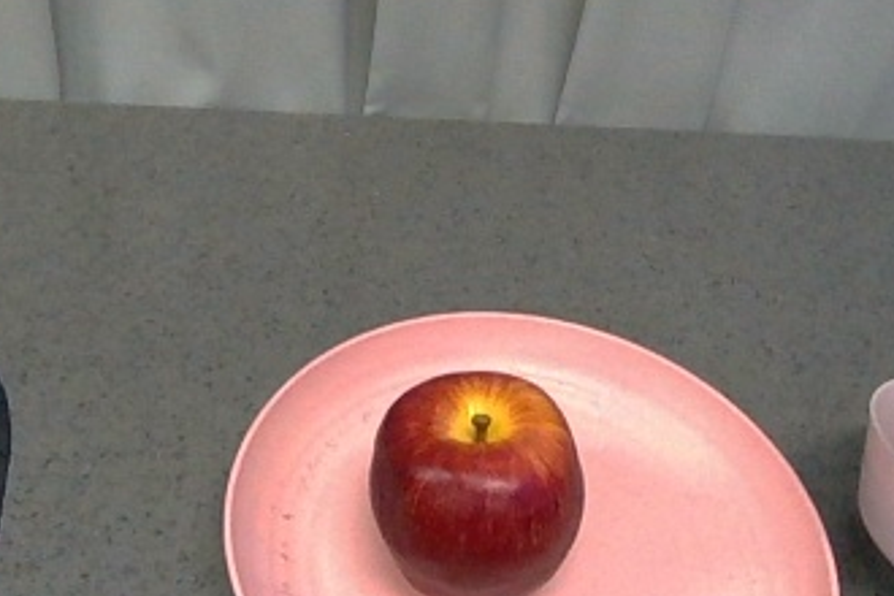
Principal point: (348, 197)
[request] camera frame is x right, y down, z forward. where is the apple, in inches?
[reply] (1.7, 3.7, 14.4)
